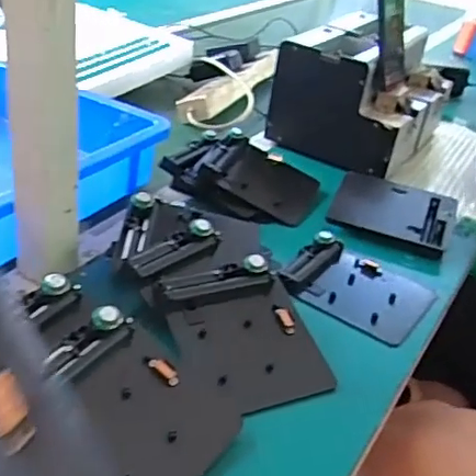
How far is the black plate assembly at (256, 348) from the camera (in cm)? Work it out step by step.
Edges: (204, 271), (280, 404)
Actual size ~ 12.4 cm
Size in the image = sqrt((280 - 204)**2 + (404 - 271)**2) = 153 px
Focal length ~ 620 px
Distance from the camera = focal length * actual size / size in the image = 620 * 12.4 / 153 = 50.2 cm
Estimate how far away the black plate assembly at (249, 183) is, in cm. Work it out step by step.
Edges: (164, 156), (303, 221)
Actual size ~ 18.1 cm
Size in the image = sqrt((303 - 164)**2 + (221 - 156)**2) = 153 px
Distance from the camera = focal length * actual size / size in the image = 620 * 18.1 / 153 = 73.3 cm
